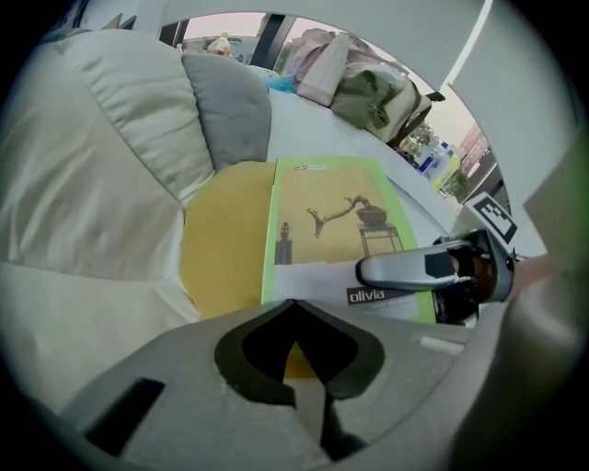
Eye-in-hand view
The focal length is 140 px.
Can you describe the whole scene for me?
A wide, fisheye view looks past a gripper at a pale, cushioned seat and a white surface, with a green-edged book or box lying over a yellow, rounded item. A grey cushion sits behind, and a pile of fabric and some bottles are further back. A second device with a black-and-white square marker is on the right.
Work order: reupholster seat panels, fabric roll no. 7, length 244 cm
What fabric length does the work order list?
244 cm
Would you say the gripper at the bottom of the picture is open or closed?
The gripper's dark jaws look closed, or nearly so, with their tips together.
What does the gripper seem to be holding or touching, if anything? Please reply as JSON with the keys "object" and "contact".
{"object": null, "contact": "none clearly visible"}
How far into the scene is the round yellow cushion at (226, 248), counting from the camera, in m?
About 0.151 meters.
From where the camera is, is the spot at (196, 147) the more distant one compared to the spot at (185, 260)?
Yes.
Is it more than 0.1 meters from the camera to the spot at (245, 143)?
Yes.
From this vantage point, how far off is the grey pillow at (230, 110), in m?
About 0.216 meters.
